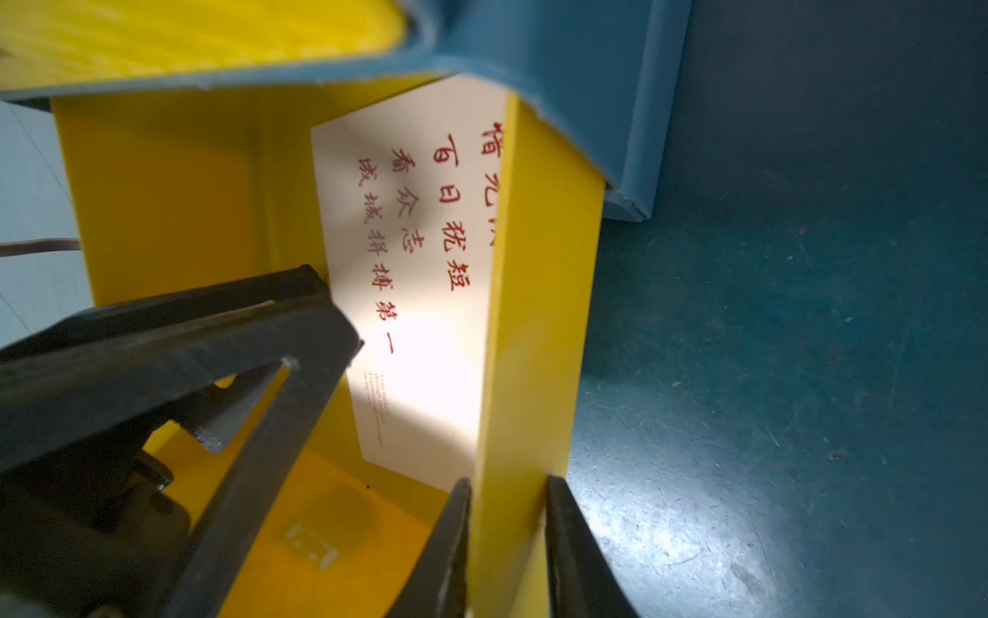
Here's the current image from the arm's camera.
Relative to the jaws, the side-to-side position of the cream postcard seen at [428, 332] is 3 centimeters to the left.
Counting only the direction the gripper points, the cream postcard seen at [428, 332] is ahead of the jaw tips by 6 centimeters.
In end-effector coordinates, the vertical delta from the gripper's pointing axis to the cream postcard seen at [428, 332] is 2 centimeters up.
